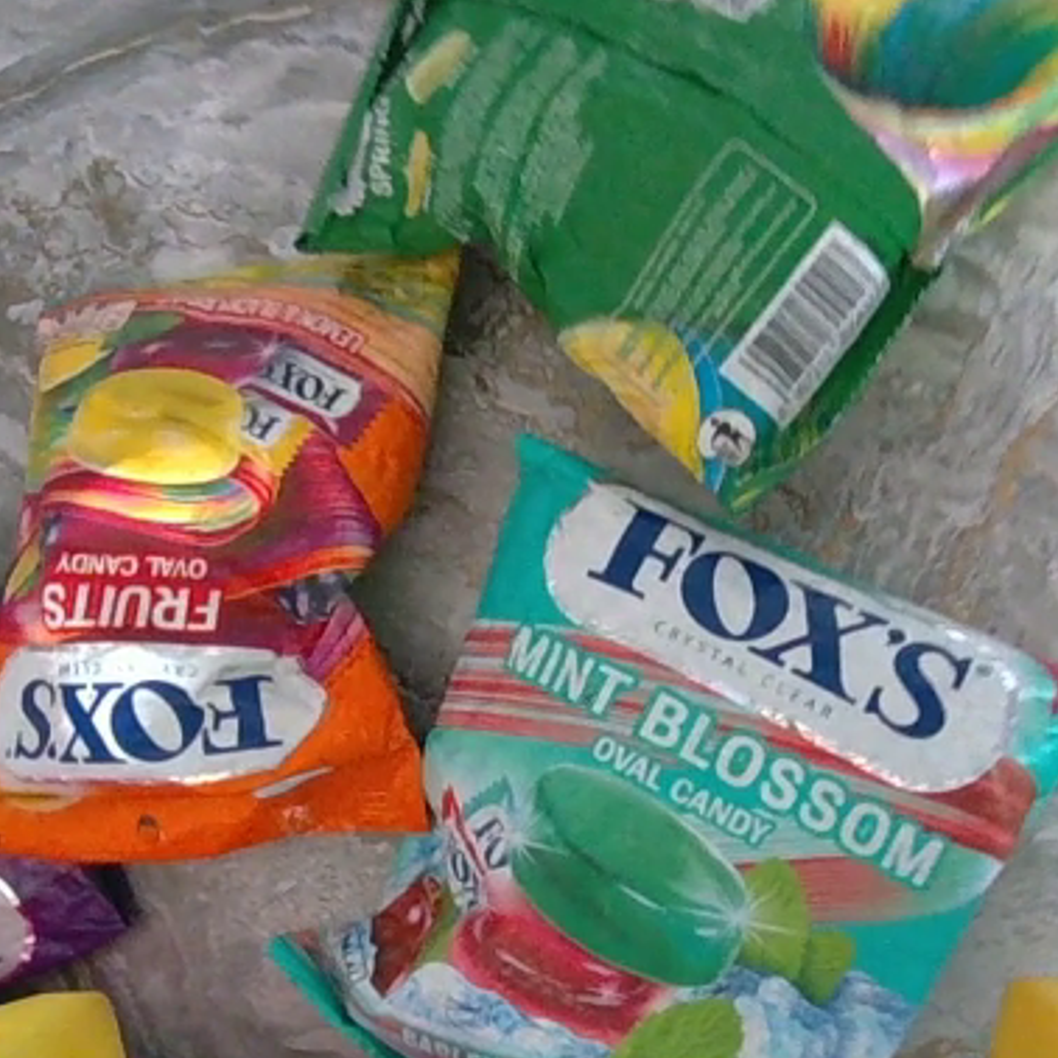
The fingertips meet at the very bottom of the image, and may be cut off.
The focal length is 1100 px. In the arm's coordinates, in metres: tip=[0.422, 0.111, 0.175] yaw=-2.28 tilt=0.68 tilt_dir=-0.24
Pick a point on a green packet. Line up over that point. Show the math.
Green packet: at (726, 177)
Spot straight below the gripper: (774, 903)
Error right in the image ≈ 0.001 m
Error up in the image ≈ 0.134 m
Image right, in the arm's axes = (cos(yaw), sin(yaw)) = (cos(-2.28), sin(-2.28)) = (-0.651, -0.759)
Image up, in the arm's axes = (-sin(yaw), cos(yaw)) = (0.759, -0.651)
Move = error right × image right + error up × image up = 0.001 × (-0.651, -0.759) + 0.134 × (0.759, -0.651) = (0.101, -0.088) m
Target = tip + move = (0.422, 0.111) + (0.101, -0.088) = (0.523, 0.023) m
Length of the move = √(0.101² + (-0.088)²) = 0.134 m
Lined up to begin with (within 0.02 m)? 0.134 ≥ 0.02, so no
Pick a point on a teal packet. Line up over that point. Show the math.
Teal packet: at (731, 785)
Spot straight below the gripper: (774, 903)
Error right in the image ≈ -0.007 m
Error up in the image ≈ 0.022 m
Image right, in the arm's axes = (cos(yaw), sin(yaw)) = (cos(-2.28), sin(-2.28)) = (-0.651, -0.759)
Image up, in the arm's axes = (-sin(yaw), cos(yaw)) = (0.759, -0.651)
Move = error right × image right + error up × image up = -0.007 × (-0.651, -0.759) + 0.022 × (0.759, -0.651) = (0.021, -0.009) m
Target = tip + move = (0.422, 0.111) + (0.021, -0.009) = (0.443, 0.102) m
Length of the move = √(0.021² + (-0.009)²) = 0.023 m
Lined up to begin with (within 0.02 m)? 0.023 ≥ 0.02, so no
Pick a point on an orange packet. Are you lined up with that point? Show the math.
Orange packet: at (186, 695)
Spot straight below the gripper: (774, 903)
Error right in the image ≈ -0.135 m
Error up in the image ≈ 0.045 m
Image right, in the arm's axes = (cos(yaw), sin(yaw)) = (cos(-2.28), sin(-2.28)) = (-0.651, -0.759)
Image up, in the arm's axes = (-sin(yaw), cos(yaw)) = (0.759, -0.651)
Move = error right × image right + error up × image up = -0.135 × (-0.651, -0.759) + 0.045 × (0.759, -0.651) = (0.122, 0.073) m
Target = tip + move = (0.422, 0.111) + (0.122, 0.073) = (0.544, 0.184) m
Length of the move = √(0.122² + 0.073²) = 0.142 m
Lined up (within 0.02 m)? 0.142 ≥ 0.02, so no
